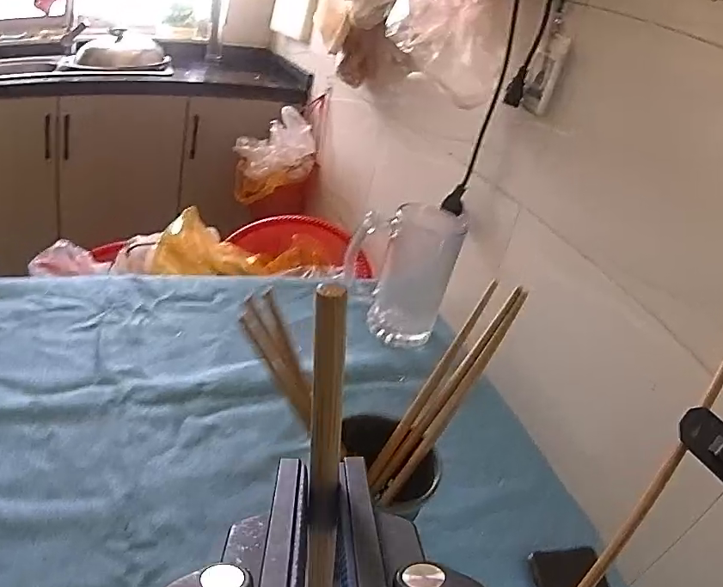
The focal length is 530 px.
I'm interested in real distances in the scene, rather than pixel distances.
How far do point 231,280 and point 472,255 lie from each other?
14.95 inches

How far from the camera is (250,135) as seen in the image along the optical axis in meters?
1.464

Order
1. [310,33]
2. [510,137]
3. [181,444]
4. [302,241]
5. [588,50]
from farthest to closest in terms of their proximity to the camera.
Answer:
[310,33], [302,241], [510,137], [588,50], [181,444]

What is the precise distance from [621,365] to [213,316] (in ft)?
1.541

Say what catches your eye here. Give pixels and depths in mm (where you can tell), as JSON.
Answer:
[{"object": "dark holder cup", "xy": [418, 482], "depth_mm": 338}, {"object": "blue cloth", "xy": [52, 417], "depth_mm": 391}, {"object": "glass mug", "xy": [412, 279]}, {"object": "wooden chopstick", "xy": [327, 383], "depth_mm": 106}]

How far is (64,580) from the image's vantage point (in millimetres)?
276

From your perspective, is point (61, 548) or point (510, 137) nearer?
point (61, 548)

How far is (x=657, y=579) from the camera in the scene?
0.469 metres

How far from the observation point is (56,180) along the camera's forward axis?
1.300 metres

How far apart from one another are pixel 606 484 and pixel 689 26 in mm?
535

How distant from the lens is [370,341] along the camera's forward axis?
0.611 m

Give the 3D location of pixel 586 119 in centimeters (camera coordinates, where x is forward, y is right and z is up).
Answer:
(59.5, 28.2, 22.1)

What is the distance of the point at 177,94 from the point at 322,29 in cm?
47.2

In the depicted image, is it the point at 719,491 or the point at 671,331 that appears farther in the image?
the point at 671,331

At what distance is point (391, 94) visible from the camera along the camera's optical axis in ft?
3.378

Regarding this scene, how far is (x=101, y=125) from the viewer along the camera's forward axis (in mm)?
1280

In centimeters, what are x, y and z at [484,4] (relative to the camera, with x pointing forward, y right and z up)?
(68.1, 18.5, 42.6)

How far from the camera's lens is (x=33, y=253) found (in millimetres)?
1381
